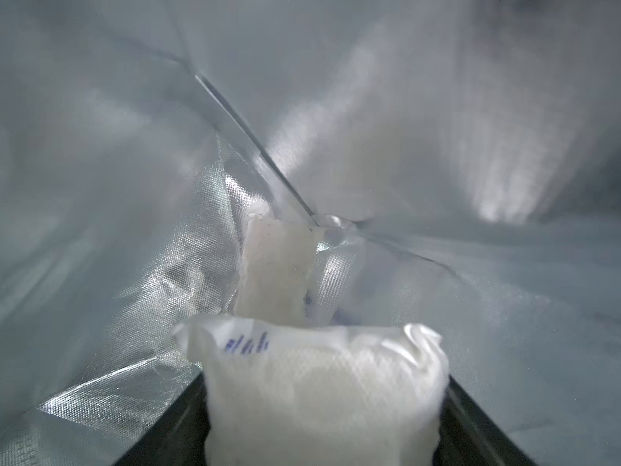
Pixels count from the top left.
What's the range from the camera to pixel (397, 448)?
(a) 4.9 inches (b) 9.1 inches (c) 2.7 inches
(c)
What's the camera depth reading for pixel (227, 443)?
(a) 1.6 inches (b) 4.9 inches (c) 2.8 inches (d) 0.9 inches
(c)
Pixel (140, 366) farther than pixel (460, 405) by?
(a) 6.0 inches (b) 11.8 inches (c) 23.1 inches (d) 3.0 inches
(a)
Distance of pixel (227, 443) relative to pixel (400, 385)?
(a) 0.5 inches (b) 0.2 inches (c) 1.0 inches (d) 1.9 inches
(d)
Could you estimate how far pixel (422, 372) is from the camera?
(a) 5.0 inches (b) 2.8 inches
(b)
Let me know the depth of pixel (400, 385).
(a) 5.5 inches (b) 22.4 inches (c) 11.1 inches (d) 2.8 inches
(d)
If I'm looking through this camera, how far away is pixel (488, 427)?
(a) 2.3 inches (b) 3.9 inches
(a)
